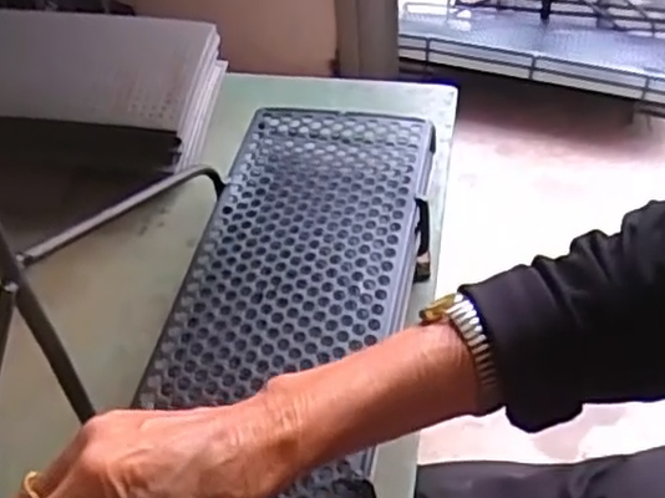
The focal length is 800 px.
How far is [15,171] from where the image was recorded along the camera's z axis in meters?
0.68

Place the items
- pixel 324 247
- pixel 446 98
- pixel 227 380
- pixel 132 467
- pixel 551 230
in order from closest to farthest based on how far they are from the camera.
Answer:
pixel 132 467 → pixel 227 380 → pixel 324 247 → pixel 446 98 → pixel 551 230

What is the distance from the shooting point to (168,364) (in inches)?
19.84

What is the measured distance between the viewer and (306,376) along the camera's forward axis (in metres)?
0.41

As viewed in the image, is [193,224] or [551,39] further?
[551,39]

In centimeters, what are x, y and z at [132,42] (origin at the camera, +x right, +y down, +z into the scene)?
(-17.6, -18.2, 69.8)

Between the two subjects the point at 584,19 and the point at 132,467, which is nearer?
the point at 132,467

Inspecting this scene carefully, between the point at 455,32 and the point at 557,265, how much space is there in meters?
1.36

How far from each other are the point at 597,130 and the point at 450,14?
1.315 feet

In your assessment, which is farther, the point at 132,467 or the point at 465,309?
the point at 465,309

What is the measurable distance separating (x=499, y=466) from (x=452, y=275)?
2.882ft

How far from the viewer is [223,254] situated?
552mm

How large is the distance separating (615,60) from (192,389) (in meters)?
1.33

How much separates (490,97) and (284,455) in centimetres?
131.4

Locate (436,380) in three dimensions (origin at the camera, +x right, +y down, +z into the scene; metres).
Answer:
(0.051, 0.063, 0.399)

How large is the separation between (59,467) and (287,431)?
10.3 centimetres

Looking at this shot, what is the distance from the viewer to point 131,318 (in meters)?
0.62

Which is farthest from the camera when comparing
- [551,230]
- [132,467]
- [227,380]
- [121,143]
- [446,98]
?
[551,230]

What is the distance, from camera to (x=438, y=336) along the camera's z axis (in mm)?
407

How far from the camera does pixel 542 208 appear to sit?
1538 mm

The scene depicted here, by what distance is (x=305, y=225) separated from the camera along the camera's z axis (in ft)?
1.85

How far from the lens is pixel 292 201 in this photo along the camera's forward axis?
0.58m

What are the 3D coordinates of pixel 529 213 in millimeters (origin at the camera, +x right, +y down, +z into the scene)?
(378, -69, 1534)
